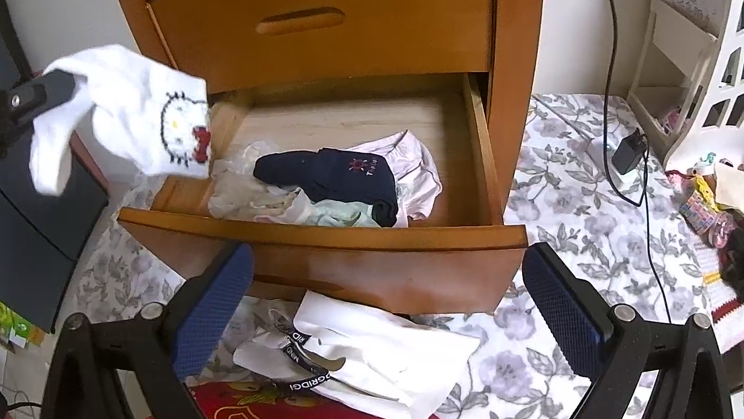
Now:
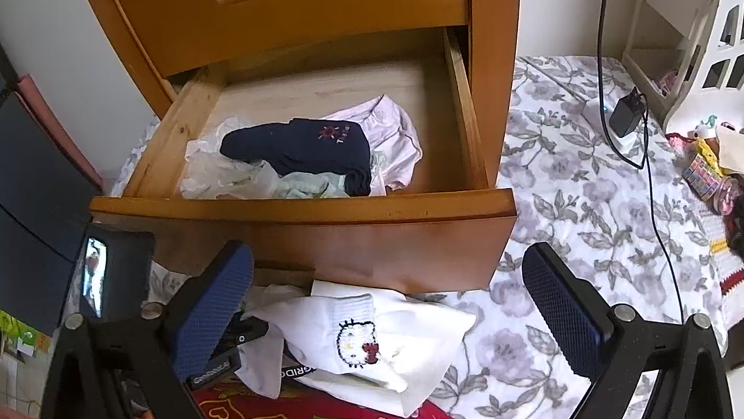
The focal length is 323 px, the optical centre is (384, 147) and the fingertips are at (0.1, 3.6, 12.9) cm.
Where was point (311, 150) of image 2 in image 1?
[341, 180]
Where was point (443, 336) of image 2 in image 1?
[449, 355]
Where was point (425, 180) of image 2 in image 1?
[443, 212]
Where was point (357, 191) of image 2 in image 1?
[384, 220]
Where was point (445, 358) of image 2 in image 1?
[450, 377]
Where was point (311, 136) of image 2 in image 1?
[341, 166]
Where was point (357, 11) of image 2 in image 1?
[391, 53]
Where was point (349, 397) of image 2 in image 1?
[363, 407]
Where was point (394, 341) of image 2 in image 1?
[403, 359]
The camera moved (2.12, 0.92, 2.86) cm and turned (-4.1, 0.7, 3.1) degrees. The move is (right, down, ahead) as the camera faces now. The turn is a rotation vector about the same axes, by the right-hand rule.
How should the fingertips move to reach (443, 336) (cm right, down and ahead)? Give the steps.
Match in image 1: (449, 355)
Lens distortion: too large to triangulate
Estimated depth ≈ 29.9 cm
Right of the camera ≈ 6.3 cm
Down from the camera ≈ 20.2 cm
From the fingertips = (right, down, depth) - fingertips = (6.3, 20.2, 29.9) - (0.1, 3.6, 12.9) = (6.2, 16.6, 17.0) cm
Between the fingers? no
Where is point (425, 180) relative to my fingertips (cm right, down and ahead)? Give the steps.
Match in image 1: (443, 212)
Lens distortion: too large to triangulate
Estimated depth ≈ 30.2 cm
Right of the camera = (x - centre x) × depth / focal length = (425 - 384) × 30.2 / 323 = 3.8 cm
Down from the camera = (y - centre y) × depth / focal length = (180 - 147) × 30.2 / 323 = 3.1 cm
From the fingertips = (right, down, depth) - fingertips = (3.8, 3.1, 30.2) - (0.1, 3.6, 12.9) = (3.7, -0.5, 17.3) cm
Between the fingers? no
